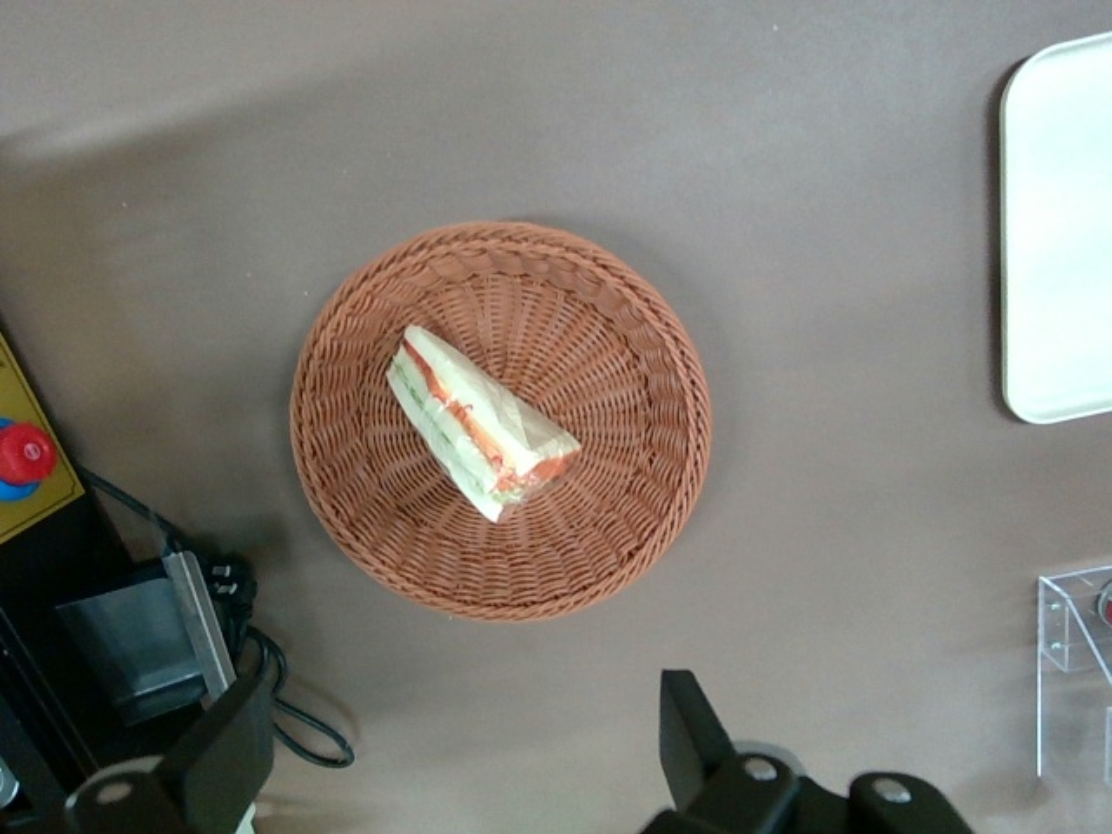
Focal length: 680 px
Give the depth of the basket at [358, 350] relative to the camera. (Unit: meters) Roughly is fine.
The camera is separated from the basket at [358, 350] by 0.48 meters.

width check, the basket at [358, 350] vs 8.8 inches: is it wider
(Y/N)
Y.

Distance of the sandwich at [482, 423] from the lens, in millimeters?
Along the camera's viewing axis, the sandwich at [482, 423] is 440 millimeters out.

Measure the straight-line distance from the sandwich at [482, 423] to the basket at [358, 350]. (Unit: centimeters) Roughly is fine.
Measured point to point, the sandwich at [482, 423] and the basket at [358, 350] are 11 centimeters apart.

